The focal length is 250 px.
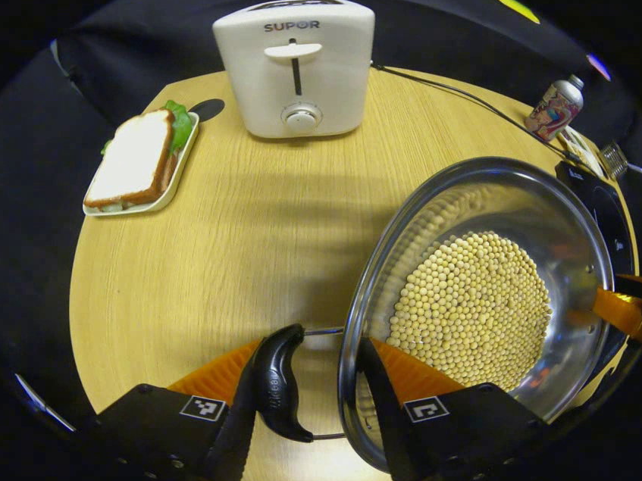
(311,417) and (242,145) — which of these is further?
(242,145)

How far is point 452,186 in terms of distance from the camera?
0.124 metres

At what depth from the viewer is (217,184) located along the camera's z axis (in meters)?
0.213

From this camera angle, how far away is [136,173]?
0.586 feet

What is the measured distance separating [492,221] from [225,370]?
22.2cm

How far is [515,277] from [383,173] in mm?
166

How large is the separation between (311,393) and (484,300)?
15.9 centimetres

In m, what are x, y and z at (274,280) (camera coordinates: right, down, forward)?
(-0.035, 0.035, 0.180)

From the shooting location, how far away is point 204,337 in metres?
0.162

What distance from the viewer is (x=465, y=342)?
0.147m

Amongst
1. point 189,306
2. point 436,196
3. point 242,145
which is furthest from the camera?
point 242,145

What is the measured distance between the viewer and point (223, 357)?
0.110 metres

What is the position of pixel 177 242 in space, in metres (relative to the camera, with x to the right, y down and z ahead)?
(-0.129, 0.001, 0.192)

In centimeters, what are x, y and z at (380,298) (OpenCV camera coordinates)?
(3.9, 4.3, 15.1)

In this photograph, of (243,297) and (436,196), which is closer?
(436,196)

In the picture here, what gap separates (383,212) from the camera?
7.89 inches

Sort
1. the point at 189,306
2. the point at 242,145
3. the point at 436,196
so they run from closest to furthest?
the point at 436,196
the point at 189,306
the point at 242,145

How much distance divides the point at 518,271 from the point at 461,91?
1.119ft

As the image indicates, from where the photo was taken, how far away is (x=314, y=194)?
20.7 centimetres

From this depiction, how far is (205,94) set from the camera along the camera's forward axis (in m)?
0.281

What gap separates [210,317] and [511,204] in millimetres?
260

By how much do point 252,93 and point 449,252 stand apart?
221 millimetres
